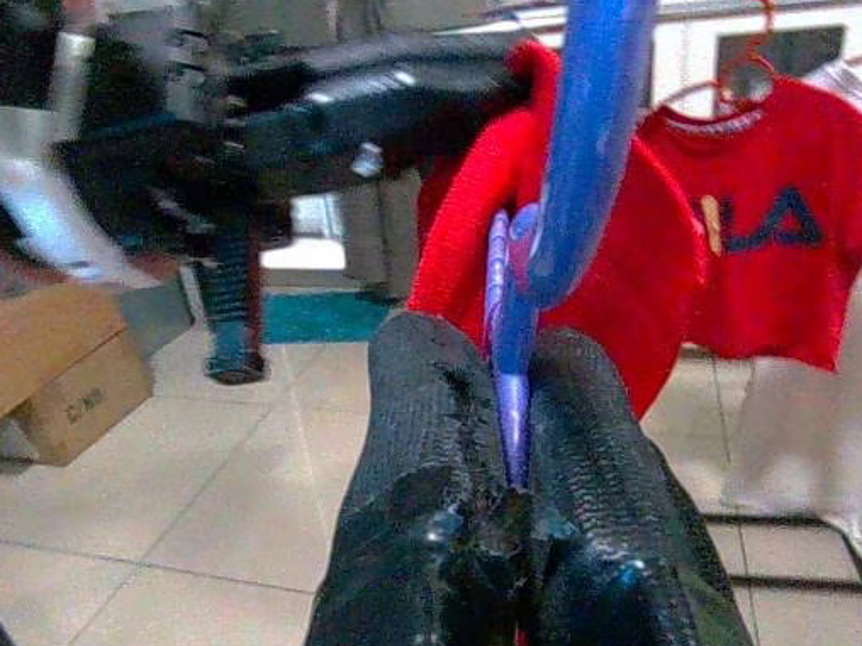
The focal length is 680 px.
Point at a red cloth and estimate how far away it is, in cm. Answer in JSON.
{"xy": [811, 190], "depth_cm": 81.1}
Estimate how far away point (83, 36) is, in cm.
14.9
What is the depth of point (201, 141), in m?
0.153
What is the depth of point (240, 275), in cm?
16.5
